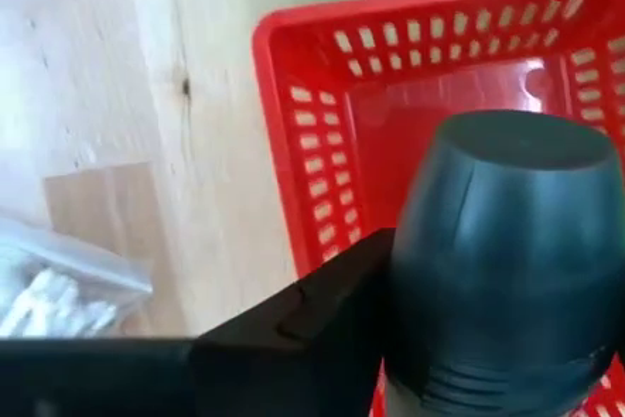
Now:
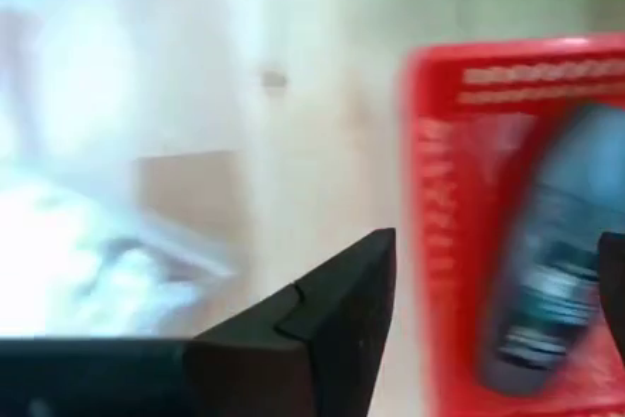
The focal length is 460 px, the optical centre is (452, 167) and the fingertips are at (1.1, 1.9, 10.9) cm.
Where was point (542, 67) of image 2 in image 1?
[417, 24]
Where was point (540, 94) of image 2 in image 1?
[434, 55]
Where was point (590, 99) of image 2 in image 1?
[490, 58]
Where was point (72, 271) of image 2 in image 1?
out of view
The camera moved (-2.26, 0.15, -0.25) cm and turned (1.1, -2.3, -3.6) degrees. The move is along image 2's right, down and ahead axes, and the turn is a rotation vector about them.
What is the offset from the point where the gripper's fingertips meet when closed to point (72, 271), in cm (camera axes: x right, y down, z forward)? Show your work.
In image 1: out of view, so can't triangulate
Depth ≈ 17.7 cm
Right of the camera ≈ -14.8 cm
Down from the camera ≈ 4.0 cm
From the fingertips = (right, down, depth) − fingertips = (-14.8, 4.0, 17.7) − (1.1, 1.9, 10.9) = (-15.9, 2.1, 6.8) cm
Between the fingers? no
